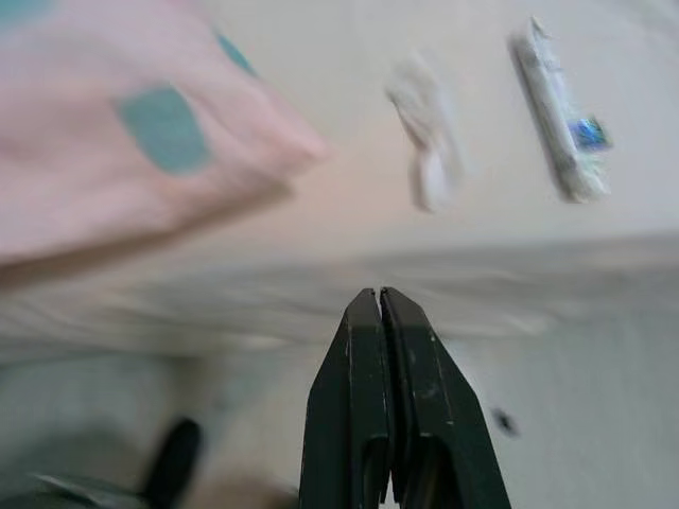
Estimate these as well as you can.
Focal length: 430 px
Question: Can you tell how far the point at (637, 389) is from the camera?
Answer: About 35 inches.

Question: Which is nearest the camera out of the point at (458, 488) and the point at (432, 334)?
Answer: The point at (458, 488).

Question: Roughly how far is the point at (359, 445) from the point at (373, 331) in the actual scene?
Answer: About 1 inch.

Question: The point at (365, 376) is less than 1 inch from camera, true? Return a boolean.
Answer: False

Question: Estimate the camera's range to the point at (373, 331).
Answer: About 3 inches.

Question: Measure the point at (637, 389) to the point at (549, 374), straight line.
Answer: About 7 inches.

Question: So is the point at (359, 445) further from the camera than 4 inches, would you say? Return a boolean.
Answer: False

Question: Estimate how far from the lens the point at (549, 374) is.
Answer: About 35 inches.

